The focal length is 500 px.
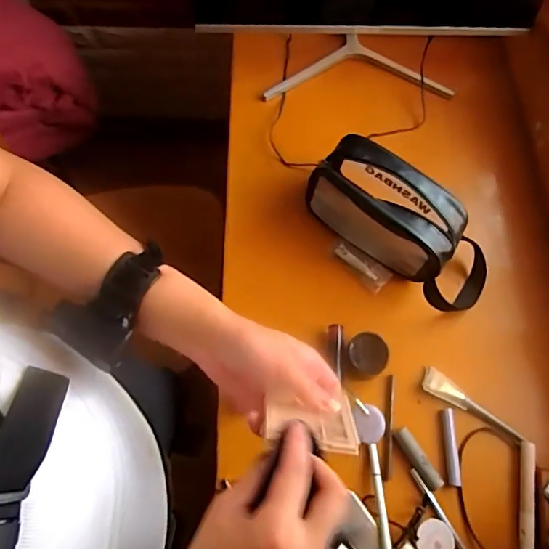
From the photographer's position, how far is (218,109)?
4.557 ft

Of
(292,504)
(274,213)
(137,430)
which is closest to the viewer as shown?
(292,504)

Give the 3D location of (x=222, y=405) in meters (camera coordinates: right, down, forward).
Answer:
(-0.065, 0.161, 0.658)

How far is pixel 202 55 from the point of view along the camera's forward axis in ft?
4.030

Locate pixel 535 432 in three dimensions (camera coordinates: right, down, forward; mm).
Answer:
(337, 200, 669)

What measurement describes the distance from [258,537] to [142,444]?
17.9 cm

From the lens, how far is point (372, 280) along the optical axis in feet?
2.333

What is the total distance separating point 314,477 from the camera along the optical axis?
1.154 feet

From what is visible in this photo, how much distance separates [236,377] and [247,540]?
0.132 meters

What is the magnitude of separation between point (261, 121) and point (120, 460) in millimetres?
550

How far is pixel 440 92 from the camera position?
819 millimetres

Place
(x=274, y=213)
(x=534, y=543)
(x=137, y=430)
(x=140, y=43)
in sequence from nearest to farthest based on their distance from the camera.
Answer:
(x=137, y=430) < (x=534, y=543) < (x=274, y=213) < (x=140, y=43)

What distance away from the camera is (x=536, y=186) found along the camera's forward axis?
785mm

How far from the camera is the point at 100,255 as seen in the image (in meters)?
0.443

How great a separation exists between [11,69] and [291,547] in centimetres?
96.2

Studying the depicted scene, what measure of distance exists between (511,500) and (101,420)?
0.492 metres

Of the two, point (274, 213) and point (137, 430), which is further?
point (274, 213)

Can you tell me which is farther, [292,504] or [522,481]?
[522,481]

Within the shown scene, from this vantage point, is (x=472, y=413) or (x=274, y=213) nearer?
(x=472, y=413)

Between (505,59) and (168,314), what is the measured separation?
2.292ft

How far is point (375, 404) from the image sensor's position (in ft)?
2.165

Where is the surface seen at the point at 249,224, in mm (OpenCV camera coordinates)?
(-36, -75, 733)

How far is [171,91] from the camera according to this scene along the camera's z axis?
134.4 centimetres
